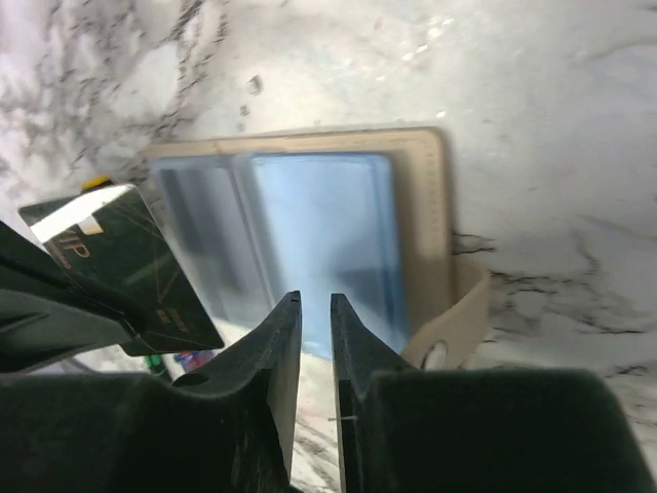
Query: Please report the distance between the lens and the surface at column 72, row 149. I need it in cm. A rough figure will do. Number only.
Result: 28
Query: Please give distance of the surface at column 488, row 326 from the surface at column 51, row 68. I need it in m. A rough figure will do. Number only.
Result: 0.28
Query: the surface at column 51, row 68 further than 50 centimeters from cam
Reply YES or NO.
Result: NO
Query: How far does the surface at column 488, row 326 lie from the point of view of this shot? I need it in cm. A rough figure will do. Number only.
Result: 13
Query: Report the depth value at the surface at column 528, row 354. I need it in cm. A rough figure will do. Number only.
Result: 13
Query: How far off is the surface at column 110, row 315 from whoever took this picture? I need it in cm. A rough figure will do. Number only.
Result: 17
